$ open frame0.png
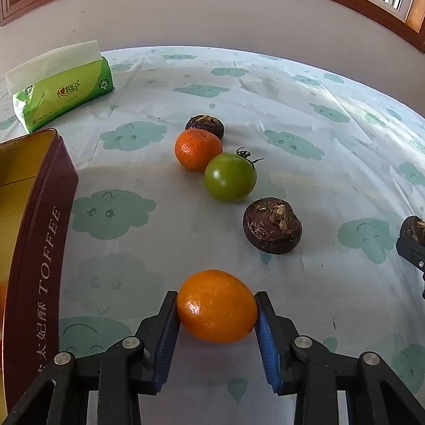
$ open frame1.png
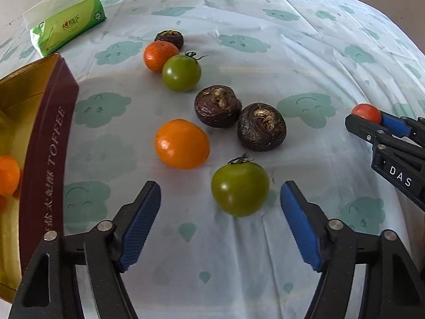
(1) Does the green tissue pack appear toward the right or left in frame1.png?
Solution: Left.
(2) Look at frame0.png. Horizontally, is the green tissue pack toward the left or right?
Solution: Left.
